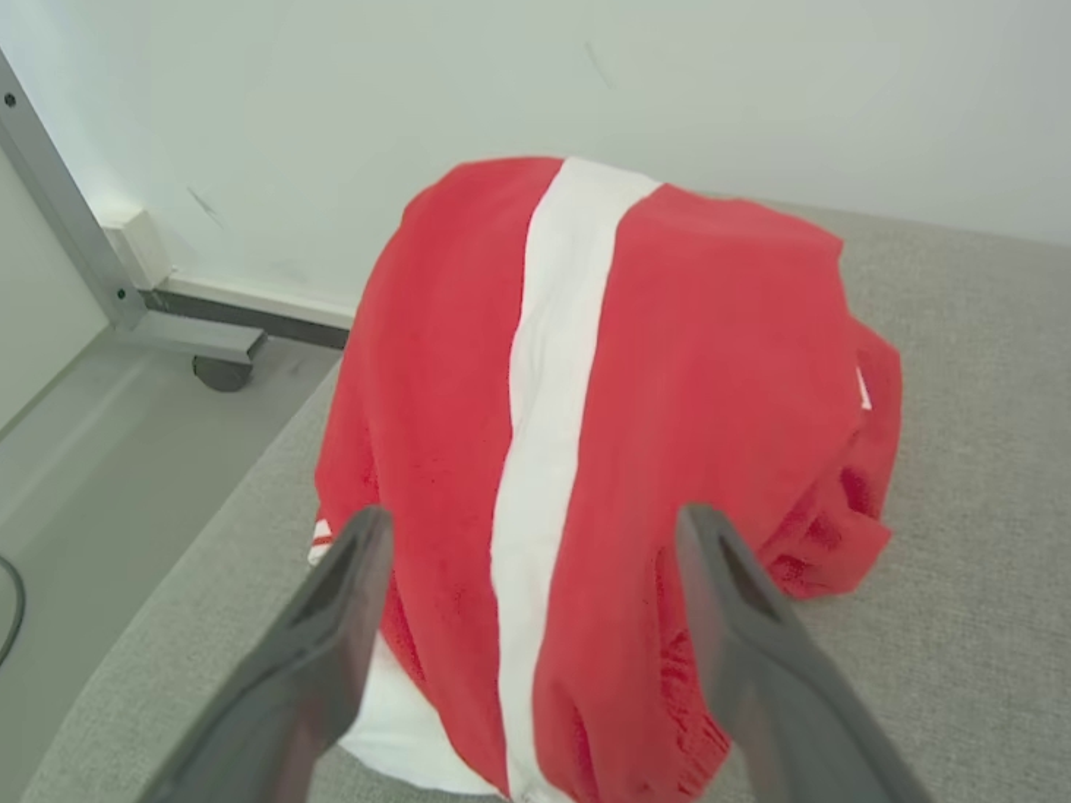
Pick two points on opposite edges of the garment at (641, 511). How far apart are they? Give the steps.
Real span ≈ 18.4 cm
Endpoints: (327, 432), (867, 569)
Span in the image = √((867 - 327)² + (569 - 432)²) = 557 px
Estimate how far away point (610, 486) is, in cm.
16.3
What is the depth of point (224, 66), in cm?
64.0
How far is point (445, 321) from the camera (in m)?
0.235
